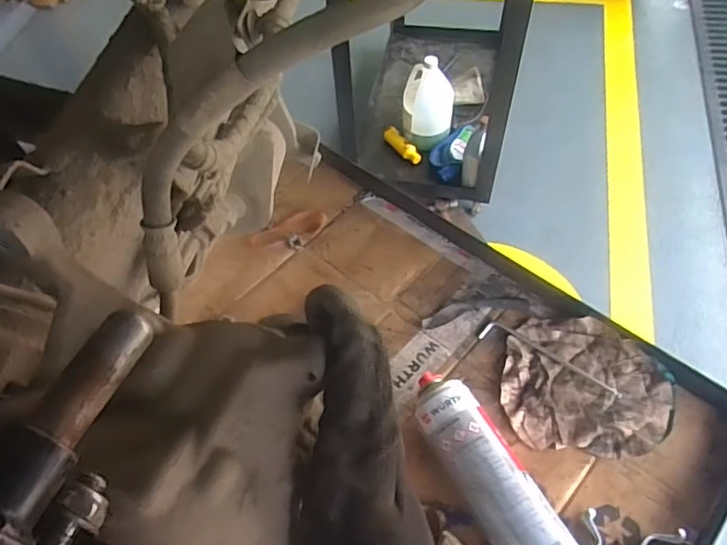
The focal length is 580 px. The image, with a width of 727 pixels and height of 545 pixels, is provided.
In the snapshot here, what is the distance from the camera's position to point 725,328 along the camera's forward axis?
1518 mm

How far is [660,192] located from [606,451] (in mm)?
1441

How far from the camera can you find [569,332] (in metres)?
0.670

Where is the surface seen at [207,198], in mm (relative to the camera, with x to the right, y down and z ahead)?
(-88, -42, 323)

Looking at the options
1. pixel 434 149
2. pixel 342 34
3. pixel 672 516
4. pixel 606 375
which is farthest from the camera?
pixel 434 149

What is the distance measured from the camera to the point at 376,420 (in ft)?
0.547

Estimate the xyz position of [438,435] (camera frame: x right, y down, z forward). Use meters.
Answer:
(0.073, 0.160, 0.567)

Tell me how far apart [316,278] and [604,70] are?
5.806 ft

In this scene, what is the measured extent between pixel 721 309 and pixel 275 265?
4.346 feet

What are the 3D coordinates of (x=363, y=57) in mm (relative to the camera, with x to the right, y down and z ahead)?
(-1, -748, 1999)

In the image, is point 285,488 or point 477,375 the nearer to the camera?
point 285,488

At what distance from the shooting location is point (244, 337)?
19.2 cm

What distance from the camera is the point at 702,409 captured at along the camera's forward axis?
23.80 inches

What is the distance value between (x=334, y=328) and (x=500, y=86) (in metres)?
1.400

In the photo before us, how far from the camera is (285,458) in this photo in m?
0.179

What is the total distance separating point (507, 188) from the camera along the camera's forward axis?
180.6 centimetres

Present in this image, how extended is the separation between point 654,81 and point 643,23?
0.340m

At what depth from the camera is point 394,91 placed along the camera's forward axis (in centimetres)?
206.6

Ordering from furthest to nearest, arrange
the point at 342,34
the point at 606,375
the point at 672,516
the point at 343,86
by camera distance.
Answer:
the point at 343,86 > the point at 606,375 > the point at 672,516 > the point at 342,34

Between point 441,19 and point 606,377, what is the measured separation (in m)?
1.744

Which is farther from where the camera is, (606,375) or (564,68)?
(564,68)

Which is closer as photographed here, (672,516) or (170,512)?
(170,512)

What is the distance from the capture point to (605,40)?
7.173 feet
